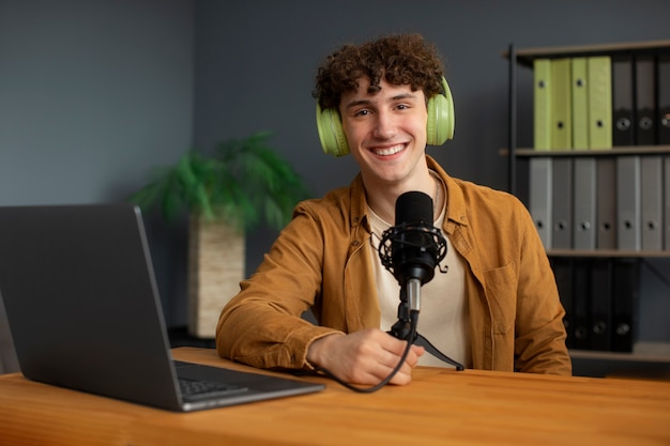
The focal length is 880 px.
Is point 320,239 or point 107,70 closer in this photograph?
point 320,239

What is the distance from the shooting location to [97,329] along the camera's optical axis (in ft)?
3.57

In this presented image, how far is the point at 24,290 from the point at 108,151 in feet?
9.88

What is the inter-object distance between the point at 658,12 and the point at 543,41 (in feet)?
1.61

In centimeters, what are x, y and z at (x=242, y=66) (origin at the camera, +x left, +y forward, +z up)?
(48, 461, 82)

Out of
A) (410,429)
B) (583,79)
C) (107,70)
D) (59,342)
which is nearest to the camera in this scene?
(410,429)

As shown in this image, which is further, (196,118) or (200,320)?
(196,118)

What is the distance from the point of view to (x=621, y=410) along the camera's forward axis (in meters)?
1.08

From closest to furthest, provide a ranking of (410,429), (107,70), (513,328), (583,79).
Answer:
1. (410,429)
2. (513,328)
3. (583,79)
4. (107,70)

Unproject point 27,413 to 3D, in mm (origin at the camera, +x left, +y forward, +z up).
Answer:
(380, 1090, -235)

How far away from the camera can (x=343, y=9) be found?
14.3ft

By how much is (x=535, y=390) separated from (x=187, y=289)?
11.7 feet

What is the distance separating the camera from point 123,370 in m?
1.09

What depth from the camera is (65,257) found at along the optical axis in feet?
3.54

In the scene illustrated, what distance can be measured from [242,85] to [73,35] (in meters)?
0.98

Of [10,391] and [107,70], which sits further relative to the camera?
[107,70]

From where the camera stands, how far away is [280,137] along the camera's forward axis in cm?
450

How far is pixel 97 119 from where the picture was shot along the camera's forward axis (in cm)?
404

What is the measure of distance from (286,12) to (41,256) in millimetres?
3551

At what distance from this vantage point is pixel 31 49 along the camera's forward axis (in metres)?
3.69

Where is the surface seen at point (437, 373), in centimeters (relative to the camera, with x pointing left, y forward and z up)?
(-16, 137, -23)

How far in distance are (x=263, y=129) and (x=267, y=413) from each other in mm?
3583

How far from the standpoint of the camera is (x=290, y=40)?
4.48m
